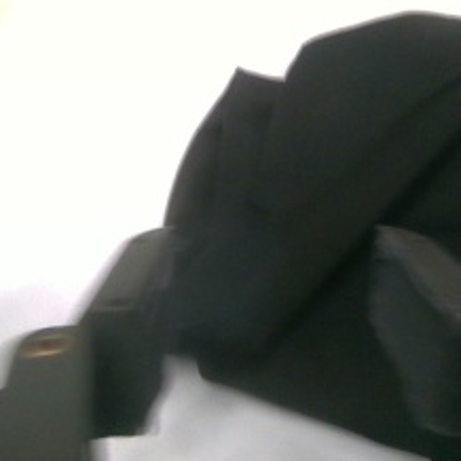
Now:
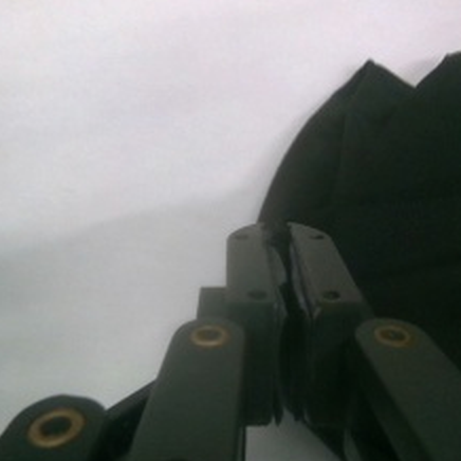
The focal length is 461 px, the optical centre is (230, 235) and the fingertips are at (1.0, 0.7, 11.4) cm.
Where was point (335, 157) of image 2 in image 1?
[216, 156]
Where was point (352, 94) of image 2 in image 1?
[227, 100]
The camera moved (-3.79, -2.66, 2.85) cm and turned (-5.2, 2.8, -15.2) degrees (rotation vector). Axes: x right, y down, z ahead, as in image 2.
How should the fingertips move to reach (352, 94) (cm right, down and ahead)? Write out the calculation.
In image 1: (227, 100)
Lens distortion: small
Corrected for the turn = (227, 100) rotated by (5.2, -2.8, 15.2) degrees = (247, 55)
Shift in x = 247 - 352 = -105 px
Pixels from centre = 247 - 230 = 17 px
Depth = (focal length * move right - pixels from centre * move ahead) / shift = (461 * (-3.79) - 17 * 2.85) / (-105) = (-1747.19 - 48.45) / (-105) = -1795.64 / (-105) = 17.1 cm
Right of the camera = (x - centre x) * depth / focal length = (352 - 230) * 17.1 / 461 = 4.5 cm
Down from the camera = (y - centre y) * depth / focal length = (94 - 235) * 17.1 / 461 = -5.2 cm
Offset = (right, down, depth) - fingertips = (4.5, -5.2, 17.1) - (1.0, 0.7, 11.4) = (3.5, -5.9, 5.7) cm
Would closing now pinch that exact spot? no
